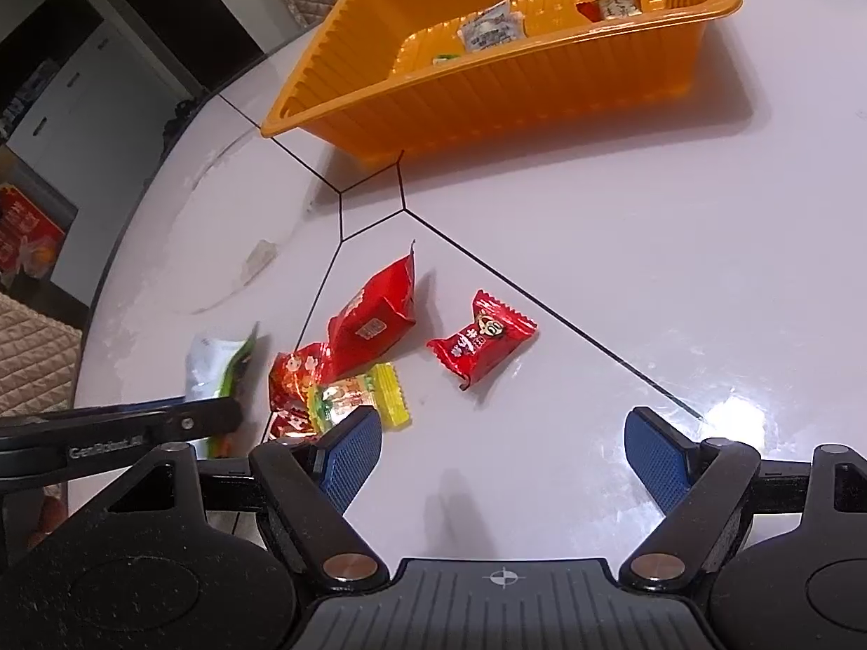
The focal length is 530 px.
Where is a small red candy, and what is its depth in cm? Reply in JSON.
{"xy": [478, 348], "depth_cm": 21.4}
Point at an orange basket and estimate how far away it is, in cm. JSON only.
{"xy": [373, 53], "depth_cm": 38.2}
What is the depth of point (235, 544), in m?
0.06
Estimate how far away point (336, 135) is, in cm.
30.8
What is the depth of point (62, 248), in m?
1.60
